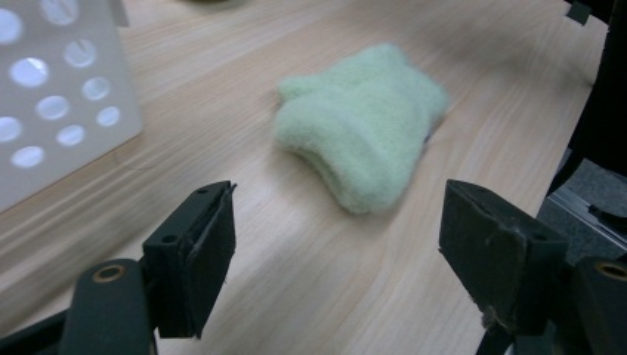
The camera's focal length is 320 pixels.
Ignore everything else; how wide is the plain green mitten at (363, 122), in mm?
About 76 mm
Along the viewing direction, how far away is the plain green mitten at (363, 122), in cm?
About 15.5 cm
